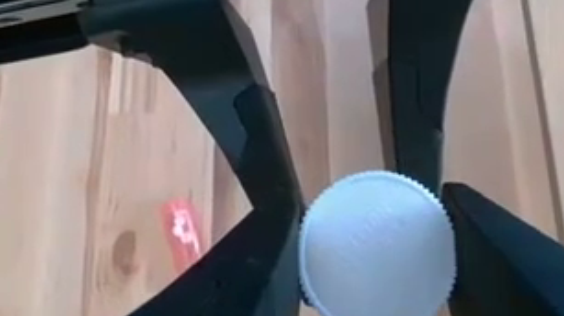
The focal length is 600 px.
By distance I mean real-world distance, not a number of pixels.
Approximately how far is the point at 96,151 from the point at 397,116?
14.81 inches

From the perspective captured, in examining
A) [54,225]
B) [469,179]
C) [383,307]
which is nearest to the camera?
[383,307]

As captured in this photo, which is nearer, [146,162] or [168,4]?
[168,4]

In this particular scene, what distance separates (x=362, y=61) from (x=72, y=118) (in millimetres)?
236

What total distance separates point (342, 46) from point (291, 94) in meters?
0.06

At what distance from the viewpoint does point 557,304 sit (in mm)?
64

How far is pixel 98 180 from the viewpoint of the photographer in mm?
467

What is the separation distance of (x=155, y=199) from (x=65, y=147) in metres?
0.09

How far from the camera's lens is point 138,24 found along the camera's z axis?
0.422 ft

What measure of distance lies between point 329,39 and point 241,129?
0.34m

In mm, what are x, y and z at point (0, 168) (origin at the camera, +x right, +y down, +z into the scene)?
(-220, 7, 481)

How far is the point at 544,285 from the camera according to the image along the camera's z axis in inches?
2.67

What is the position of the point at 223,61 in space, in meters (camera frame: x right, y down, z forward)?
(-0.013, -0.022, 0.135)

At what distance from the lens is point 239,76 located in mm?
137

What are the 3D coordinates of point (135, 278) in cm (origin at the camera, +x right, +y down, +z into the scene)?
(-10.5, 8.6, 44.5)

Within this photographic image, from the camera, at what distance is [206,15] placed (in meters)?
0.13

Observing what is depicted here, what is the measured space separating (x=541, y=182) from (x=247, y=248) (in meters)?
0.39

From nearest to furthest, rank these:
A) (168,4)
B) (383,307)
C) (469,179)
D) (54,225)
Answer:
(383,307) < (168,4) < (469,179) < (54,225)

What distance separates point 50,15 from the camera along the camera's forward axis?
13.8 cm

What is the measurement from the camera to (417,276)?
0.09 metres

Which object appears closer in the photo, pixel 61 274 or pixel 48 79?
pixel 61 274

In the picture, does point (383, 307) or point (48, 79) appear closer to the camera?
point (383, 307)

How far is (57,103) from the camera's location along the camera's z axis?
489 millimetres
